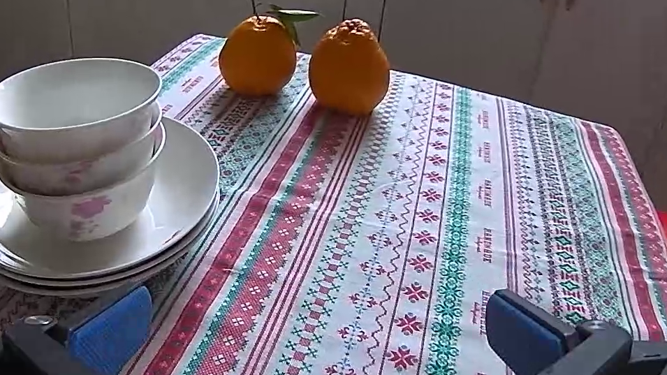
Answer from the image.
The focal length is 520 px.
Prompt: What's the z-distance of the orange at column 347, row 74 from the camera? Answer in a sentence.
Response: Looking through the camera, the orange at column 347, row 74 is about 49.0 cm away.

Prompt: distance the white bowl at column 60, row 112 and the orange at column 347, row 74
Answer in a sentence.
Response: Measured in 3D, the distance from the white bowl at column 60, row 112 to the orange at column 347, row 74 is 27.1 cm.

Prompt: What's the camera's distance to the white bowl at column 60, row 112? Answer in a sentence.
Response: The picture puts the white bowl at column 60, row 112 at a depth of 30.9 cm.

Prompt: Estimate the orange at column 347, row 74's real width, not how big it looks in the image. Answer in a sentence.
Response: Width-wise, the orange at column 347, row 74 comes in at 7.9 cm.

